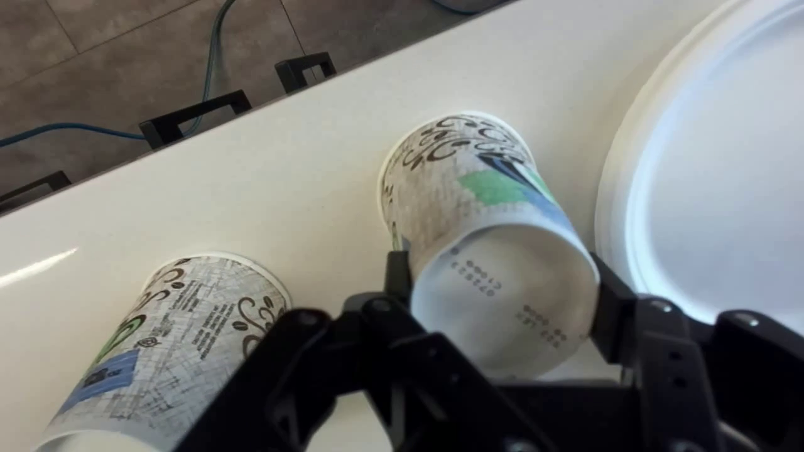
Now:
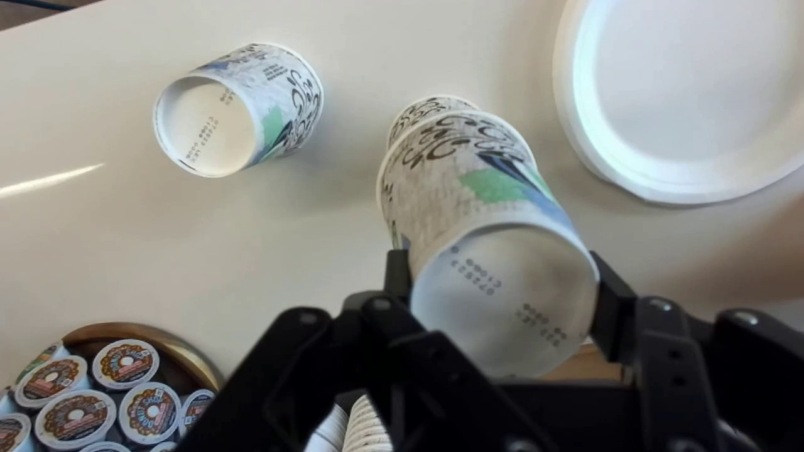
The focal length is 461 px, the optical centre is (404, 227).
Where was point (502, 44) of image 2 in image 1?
hidden
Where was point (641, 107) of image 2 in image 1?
[711, 260]
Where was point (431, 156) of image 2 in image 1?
moved
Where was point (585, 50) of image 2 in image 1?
[633, 210]
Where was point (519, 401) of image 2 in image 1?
on the gripper
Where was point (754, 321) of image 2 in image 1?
on the gripper
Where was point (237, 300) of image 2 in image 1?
out of view
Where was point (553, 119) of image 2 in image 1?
hidden
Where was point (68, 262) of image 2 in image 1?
out of view
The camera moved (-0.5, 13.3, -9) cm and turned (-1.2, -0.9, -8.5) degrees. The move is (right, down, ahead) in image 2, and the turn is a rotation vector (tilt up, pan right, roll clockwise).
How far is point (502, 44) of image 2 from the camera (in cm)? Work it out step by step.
Same point in image 1: hidden, so can't triangulate
Depth by eye ~ 34.4 cm
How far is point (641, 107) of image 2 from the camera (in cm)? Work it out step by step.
Same point in image 1: (711, 260)
Lens distortion: small
Without the rotation = (711, 260) rotated by (1.2, 0.9, 8.5) degrees = (713, 297)
Shift in y = 297 - 107 = 190 px
Pixels from centre = 297 - 227 = 70 px
Depth = (focal length * move down - pixels from centre * move ahead) / shift = (461 * 13.3 - 70 * (-9)) / 190 = (6131.3 - (-630)) / 190 = 6761.3 / 190 = 35.6 cm
